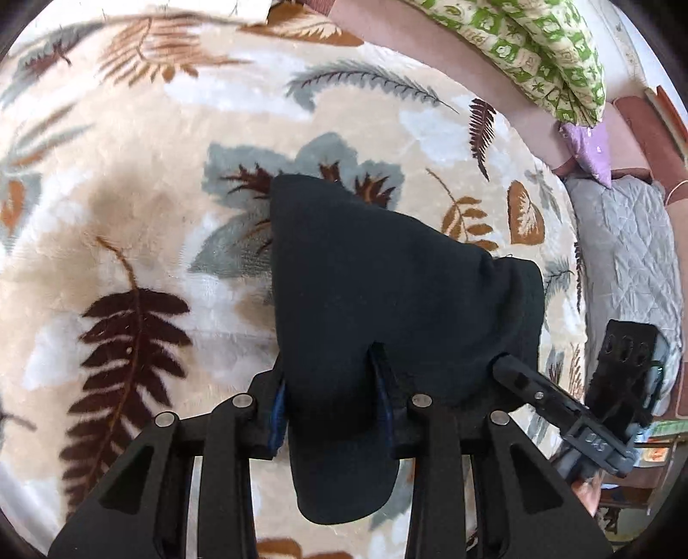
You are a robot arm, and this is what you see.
> the spot at [446, 149] vs the leaf-patterned blanket seen at [150, 215], which is further away
the spot at [446, 149]
> Does the camera see the spot at [278, 142] at a greater distance than the spot at [541, 222]?
no
> What distance separates the black pants seen at [387, 279] from the camera (millimeters)?
120 mm
